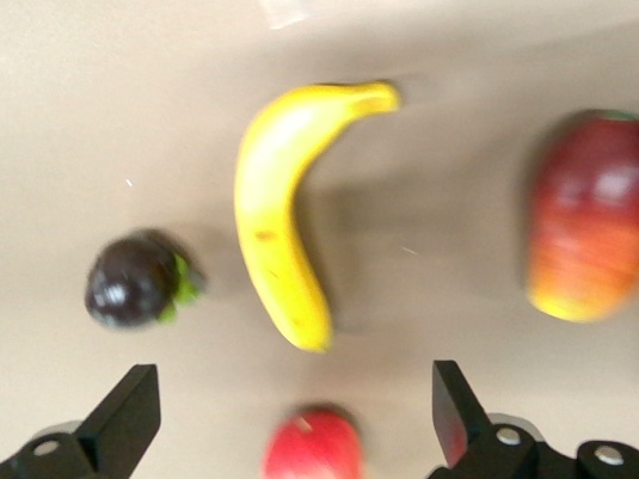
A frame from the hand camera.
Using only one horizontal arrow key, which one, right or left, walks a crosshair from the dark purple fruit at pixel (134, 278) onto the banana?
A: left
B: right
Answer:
B
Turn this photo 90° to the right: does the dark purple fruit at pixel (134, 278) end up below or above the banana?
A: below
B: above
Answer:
B
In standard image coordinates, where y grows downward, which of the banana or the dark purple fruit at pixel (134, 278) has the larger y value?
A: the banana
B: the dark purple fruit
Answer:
B
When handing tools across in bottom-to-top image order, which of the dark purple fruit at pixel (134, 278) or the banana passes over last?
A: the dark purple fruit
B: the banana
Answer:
B
